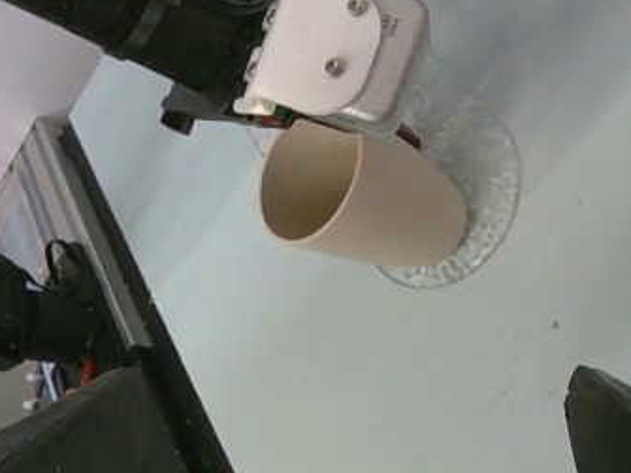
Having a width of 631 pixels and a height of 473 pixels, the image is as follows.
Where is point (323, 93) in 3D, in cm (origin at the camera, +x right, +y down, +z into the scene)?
(0.3, -4.3, 23.0)

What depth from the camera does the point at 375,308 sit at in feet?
1.550

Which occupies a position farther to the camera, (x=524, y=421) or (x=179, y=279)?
(x=179, y=279)

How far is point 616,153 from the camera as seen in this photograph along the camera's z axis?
38.5 centimetres

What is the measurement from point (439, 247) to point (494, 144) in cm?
7.3

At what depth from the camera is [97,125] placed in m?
0.787

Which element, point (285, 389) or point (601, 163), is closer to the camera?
point (601, 163)

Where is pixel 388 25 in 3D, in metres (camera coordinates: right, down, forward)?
(0.022, -0.063, 0.227)

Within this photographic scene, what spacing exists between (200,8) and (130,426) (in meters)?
0.181

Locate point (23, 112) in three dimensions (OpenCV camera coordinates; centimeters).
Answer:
(-33.1, -14.0, 87.3)

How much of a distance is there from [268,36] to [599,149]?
0.760ft

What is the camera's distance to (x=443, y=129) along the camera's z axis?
0.467 metres

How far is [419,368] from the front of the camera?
0.438m

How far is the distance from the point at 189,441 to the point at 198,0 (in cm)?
38.8

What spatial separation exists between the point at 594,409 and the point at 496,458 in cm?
27.7

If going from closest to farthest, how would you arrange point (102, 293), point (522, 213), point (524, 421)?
1. point (524, 421)
2. point (522, 213)
3. point (102, 293)

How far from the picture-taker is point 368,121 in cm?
23.5

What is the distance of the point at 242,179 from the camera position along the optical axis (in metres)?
0.598

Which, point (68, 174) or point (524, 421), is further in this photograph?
point (68, 174)

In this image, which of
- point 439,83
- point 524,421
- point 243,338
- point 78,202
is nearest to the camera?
point 524,421

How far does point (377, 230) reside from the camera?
37.6cm

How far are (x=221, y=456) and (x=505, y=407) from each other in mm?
241

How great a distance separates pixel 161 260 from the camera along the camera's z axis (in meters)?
0.651
